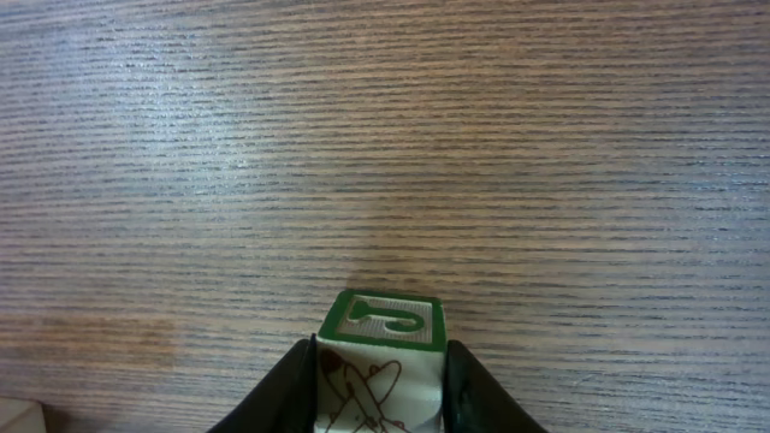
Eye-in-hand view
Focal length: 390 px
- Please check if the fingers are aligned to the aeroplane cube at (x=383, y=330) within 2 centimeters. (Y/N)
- Y
